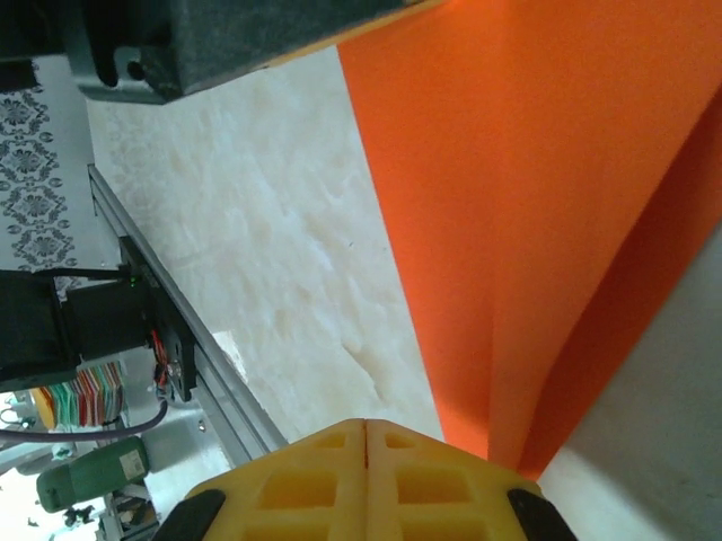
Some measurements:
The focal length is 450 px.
**What's the distance from my viewpoint to the rail seen at (208,339)?**
11.8 inches

**The surface at (692,313) nearer to the lens than the surface at (544,422)?**
Yes

**How much further from the lens than the surface at (645,336) is the surface at (521,433)?**
1.0 inches

